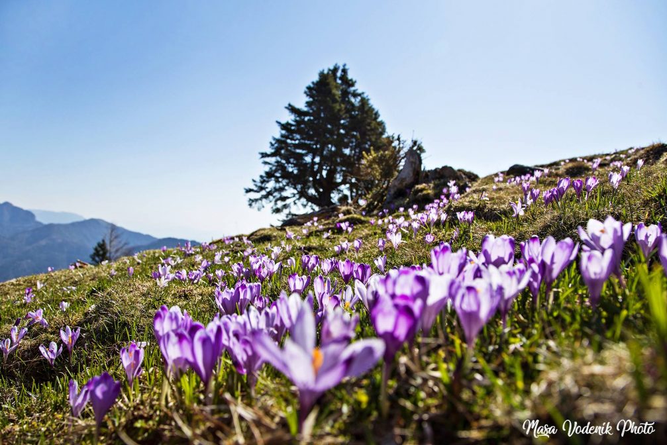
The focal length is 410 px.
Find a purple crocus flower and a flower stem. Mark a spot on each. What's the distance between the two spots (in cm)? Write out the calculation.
Purple crocus flower: at (316, 359), depth: about 24.3 cm
Flower stem: at (384, 389), depth: about 24.2 cm
Difference across the image: about 4.4 cm
Depth difference = 24.3 - 24.2 = 0.1 cm
Distance = sqrt(difference across the image^2 + depth difference^2) = sqrt(4.4^2 + 0.1^2) = 4.4 cm
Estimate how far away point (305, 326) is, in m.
0.235
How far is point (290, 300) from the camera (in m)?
0.279
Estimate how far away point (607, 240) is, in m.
0.298
